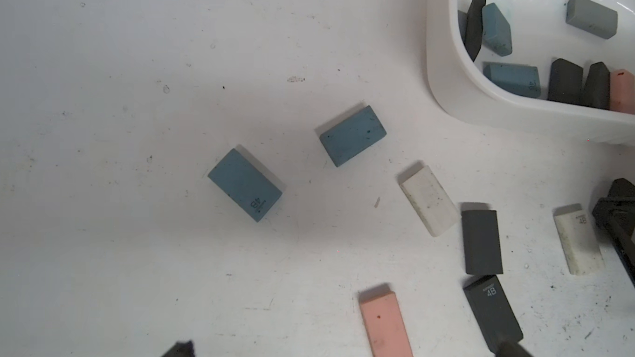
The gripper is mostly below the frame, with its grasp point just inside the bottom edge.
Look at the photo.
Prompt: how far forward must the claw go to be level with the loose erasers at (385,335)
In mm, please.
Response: 78 mm

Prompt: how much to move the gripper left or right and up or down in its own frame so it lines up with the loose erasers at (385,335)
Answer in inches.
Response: right: 1.1 in, then down: 3.6 in

